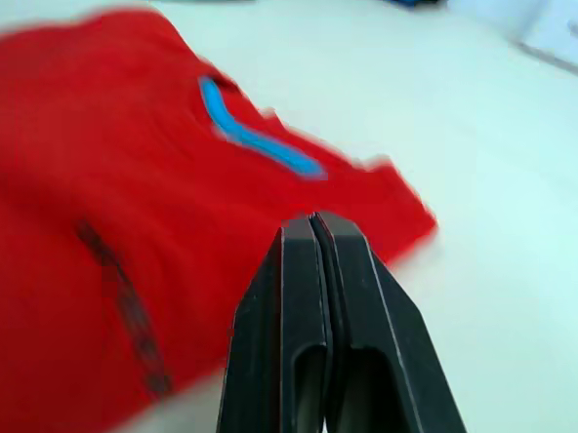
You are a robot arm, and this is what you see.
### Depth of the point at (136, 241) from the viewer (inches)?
4.7 inches

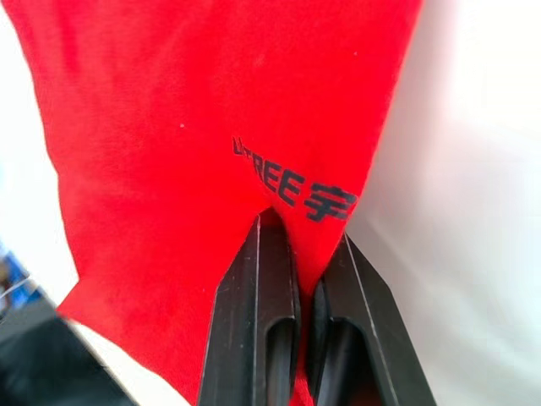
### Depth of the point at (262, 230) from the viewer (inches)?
2.7 inches

